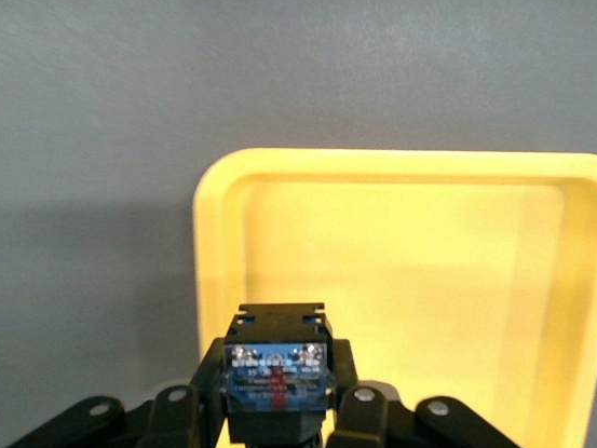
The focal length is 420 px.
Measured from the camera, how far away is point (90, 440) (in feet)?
0.331

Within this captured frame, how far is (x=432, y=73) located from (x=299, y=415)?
0.693 feet

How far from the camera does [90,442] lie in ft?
0.331

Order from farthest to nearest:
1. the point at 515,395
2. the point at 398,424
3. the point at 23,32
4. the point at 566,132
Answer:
1. the point at 515,395
2. the point at 566,132
3. the point at 23,32
4. the point at 398,424

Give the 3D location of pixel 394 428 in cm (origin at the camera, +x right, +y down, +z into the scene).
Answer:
(2.5, 5.4, 10.9)

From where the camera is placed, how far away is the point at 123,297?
283 millimetres

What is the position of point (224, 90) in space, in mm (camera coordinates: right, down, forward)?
(-45, -81, 253)

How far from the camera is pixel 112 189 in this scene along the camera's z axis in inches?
10.44

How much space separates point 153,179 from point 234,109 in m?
0.068

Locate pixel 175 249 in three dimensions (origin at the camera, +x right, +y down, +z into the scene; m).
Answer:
(-0.081, 0.017, 0.277)

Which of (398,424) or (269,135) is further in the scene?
(269,135)

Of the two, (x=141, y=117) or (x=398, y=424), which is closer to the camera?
(x=398, y=424)

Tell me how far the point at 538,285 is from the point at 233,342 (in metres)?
0.245

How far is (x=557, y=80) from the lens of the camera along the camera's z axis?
0.259m

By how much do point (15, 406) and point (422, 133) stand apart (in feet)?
1.124

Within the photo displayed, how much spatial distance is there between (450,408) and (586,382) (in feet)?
0.796

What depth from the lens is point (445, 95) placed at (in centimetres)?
25.8

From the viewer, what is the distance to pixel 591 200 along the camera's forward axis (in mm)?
262

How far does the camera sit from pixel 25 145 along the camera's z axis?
0.257 meters

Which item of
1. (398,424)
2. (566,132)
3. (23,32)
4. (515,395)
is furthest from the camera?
(515,395)

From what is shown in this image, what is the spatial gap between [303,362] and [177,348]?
0.609ft

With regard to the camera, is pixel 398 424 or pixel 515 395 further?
pixel 515 395

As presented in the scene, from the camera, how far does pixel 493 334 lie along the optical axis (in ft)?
0.984
